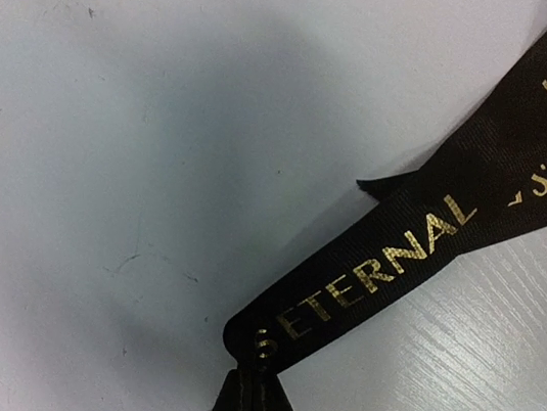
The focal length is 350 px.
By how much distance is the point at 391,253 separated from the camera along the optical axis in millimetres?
89

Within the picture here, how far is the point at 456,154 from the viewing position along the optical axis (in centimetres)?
8.6

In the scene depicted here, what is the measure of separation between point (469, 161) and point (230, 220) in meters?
0.069

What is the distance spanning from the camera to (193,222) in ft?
0.327

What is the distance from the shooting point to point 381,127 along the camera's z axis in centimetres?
9.1

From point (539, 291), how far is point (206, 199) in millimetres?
103

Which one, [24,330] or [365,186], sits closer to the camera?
[365,186]

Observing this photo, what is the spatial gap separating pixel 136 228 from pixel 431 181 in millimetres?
87

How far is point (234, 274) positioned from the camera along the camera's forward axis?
3.84 inches

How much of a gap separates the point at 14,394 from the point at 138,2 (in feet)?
0.579

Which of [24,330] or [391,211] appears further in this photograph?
[24,330]

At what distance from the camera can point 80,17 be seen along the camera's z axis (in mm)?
108

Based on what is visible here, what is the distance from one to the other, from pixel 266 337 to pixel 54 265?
0.262 feet

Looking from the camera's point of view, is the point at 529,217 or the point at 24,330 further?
the point at 24,330

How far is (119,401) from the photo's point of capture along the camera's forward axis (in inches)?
4.14

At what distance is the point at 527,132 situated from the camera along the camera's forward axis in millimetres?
82

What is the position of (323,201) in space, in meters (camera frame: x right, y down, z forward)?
(0.013, -0.001, 0.093)

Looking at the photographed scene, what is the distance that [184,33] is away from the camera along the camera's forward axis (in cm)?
10.0

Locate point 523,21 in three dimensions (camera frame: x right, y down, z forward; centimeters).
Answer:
(8.0, -5.7, 8.2)

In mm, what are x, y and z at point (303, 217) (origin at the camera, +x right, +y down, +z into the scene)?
(8, 3, 94)

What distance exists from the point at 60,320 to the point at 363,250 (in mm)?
108
